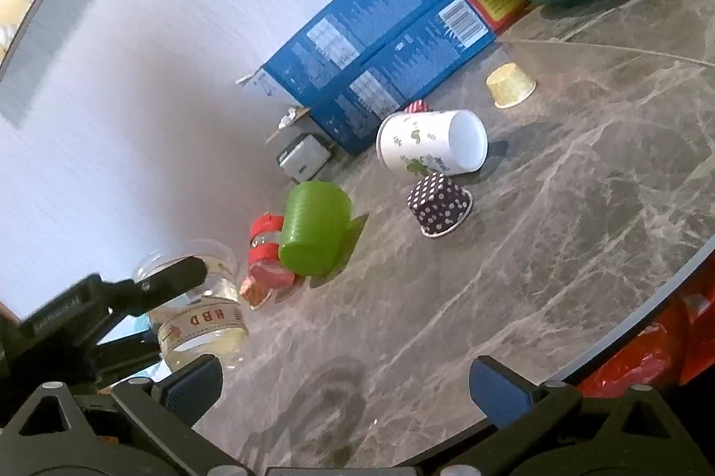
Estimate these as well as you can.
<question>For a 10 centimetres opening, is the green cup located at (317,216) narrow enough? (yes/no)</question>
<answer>Yes.</answer>
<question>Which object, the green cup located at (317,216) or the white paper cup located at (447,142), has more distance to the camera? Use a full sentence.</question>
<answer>Between the green cup located at (317,216) and the white paper cup located at (447,142), the one lying at greater depth is the green cup.</answer>
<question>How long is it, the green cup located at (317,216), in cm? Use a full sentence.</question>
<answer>The longest side of the green cup located at (317,216) is approximately 9.8 centimetres.</answer>
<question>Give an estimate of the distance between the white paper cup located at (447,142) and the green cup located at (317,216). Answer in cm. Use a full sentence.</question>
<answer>The vector from the white paper cup located at (447,142) to the green cup located at (317,216) has a length of 15.4 centimetres.</answer>
